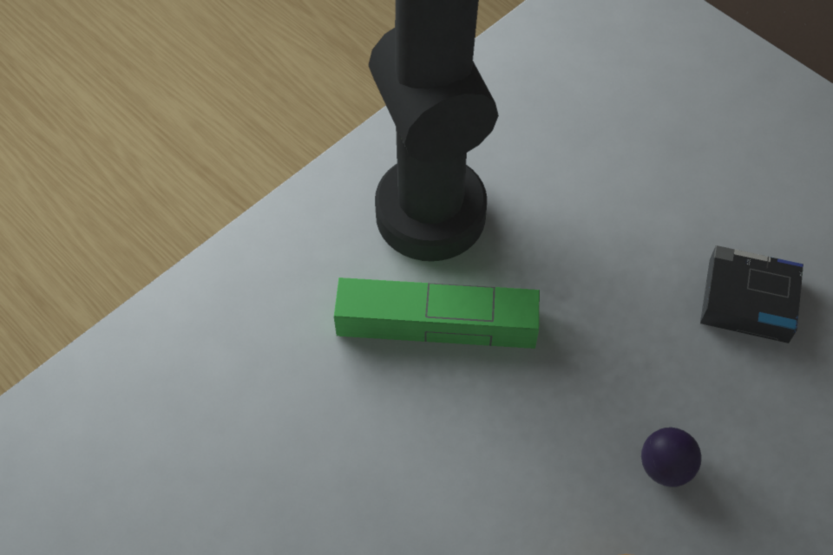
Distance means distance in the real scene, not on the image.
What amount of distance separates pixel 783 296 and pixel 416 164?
361 mm

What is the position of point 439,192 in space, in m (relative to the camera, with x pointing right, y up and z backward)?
(0.021, 0.078, -0.995)

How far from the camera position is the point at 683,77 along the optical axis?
3.863 feet

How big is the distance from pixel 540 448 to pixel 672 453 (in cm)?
11.8

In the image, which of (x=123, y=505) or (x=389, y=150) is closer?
(x=123, y=505)

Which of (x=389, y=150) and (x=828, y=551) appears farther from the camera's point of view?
(x=389, y=150)

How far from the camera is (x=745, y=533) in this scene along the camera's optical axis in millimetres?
918

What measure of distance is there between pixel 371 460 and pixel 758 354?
0.371m

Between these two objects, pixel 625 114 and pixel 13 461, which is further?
pixel 625 114

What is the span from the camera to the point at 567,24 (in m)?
1.218

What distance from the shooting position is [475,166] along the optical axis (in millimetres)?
1117

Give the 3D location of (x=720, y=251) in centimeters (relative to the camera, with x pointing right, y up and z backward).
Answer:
(28.8, 2.4, -103.0)

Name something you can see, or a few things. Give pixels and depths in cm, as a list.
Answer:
- box (752, 294): 100.6 cm

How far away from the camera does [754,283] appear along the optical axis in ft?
3.320

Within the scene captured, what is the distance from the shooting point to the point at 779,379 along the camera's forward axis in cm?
99.2

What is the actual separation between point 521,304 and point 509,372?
64 millimetres

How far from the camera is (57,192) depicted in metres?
1.854

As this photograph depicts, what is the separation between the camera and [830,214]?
108.5cm
